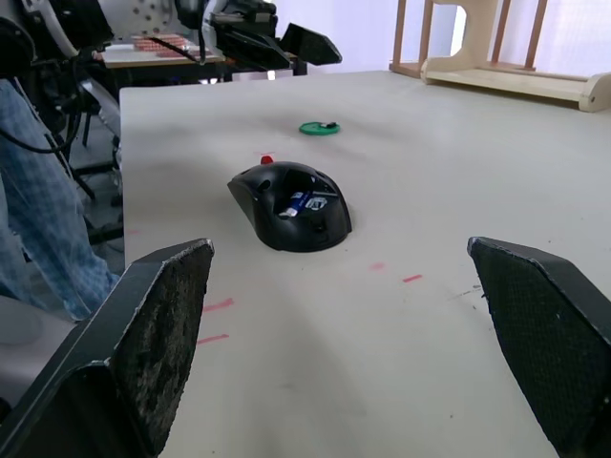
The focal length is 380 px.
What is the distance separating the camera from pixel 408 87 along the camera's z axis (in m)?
0.702

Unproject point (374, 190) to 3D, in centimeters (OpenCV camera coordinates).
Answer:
(5.6, -2.6, 28.9)

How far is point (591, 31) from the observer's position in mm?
713

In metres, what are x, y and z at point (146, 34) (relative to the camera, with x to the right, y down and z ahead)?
(-0.151, -0.183, 0.356)

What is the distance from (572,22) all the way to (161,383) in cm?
99.1

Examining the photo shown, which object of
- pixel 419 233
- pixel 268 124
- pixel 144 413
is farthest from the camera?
pixel 268 124

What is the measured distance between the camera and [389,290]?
0.184 m

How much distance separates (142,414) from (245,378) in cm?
8.2

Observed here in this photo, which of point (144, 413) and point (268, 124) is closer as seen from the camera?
point (144, 413)

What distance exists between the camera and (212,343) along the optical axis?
0.154 m

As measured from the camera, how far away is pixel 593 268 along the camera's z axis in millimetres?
191

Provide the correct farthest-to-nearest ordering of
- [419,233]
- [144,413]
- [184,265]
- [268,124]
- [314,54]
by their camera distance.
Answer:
[268,124] → [314,54] → [419,233] → [184,265] → [144,413]

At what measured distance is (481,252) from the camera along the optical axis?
96mm

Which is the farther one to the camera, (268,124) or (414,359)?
(268,124)

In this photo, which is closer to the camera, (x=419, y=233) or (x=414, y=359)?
(x=414, y=359)

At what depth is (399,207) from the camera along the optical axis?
10.40 inches

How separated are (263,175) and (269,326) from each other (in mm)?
116

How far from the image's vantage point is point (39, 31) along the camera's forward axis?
31.1cm

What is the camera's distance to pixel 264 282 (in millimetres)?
192

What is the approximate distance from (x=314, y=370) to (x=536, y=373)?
85mm

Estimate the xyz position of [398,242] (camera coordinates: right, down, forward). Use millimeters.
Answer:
(57, 11, 223)

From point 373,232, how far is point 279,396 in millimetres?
130

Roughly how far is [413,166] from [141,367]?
0.307 metres
